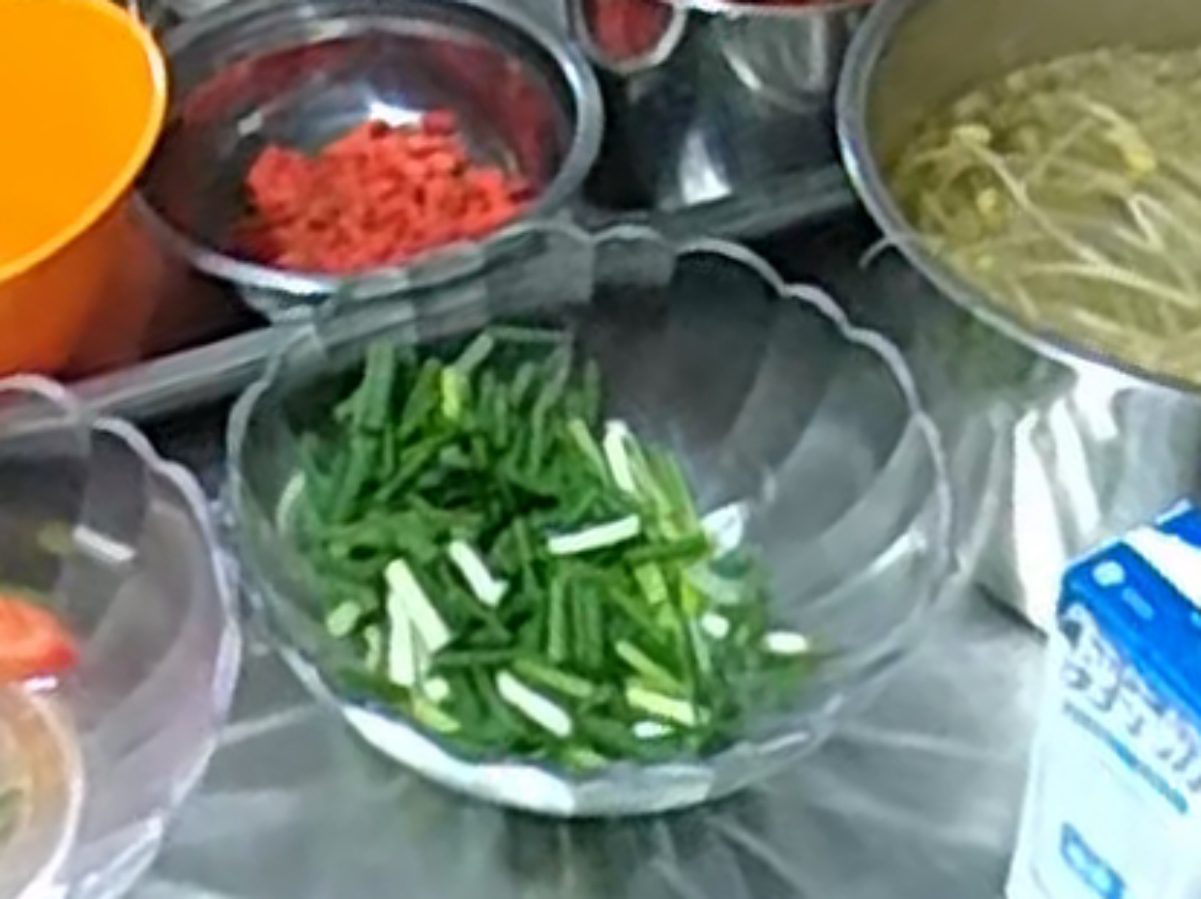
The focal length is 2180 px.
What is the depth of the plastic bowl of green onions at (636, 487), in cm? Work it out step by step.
Edge pixels: (232, 519), (953, 519)
Real size ~ 20.4 cm
Size in the image = 953 - 232 = 721 px
Distance from the camera = focal length * real size / size in the image = 2180 * 20.4 / 721 = 61.7 cm
